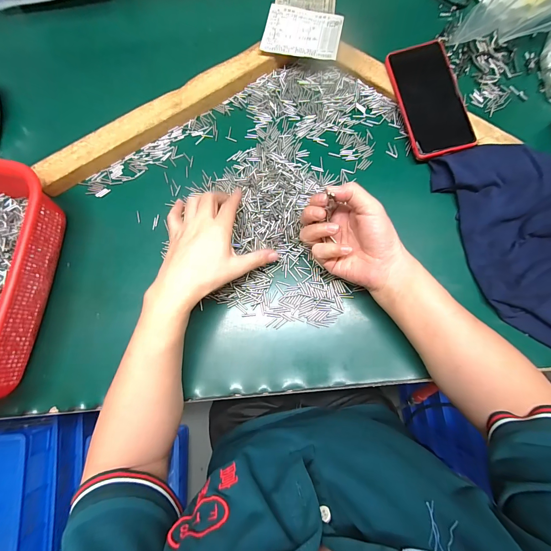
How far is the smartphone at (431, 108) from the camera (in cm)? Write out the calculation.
Opposite edges: (414, 46), (448, 153)
Real size parallel to the image plane ≈ 15.3 cm
Size in the image = √((448 − 414)² + (153 − 46)²) = 112 px
Focal length ≈ 280 px
Distance = focal length × real size / size in the image = 280 × 15.3 / 112 = 38.2 cm
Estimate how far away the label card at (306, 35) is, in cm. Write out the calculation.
Opposite edges: (265, 26), (339, 41)
Real size parallel to the image plane ≈ 11.1 cm
Size in the image = √((339 − 265)² + (41 − 26)²) = 76 px
Distance = focal length × real size / size in the image = 280 × 11.1 / 76 = 40.9 cm
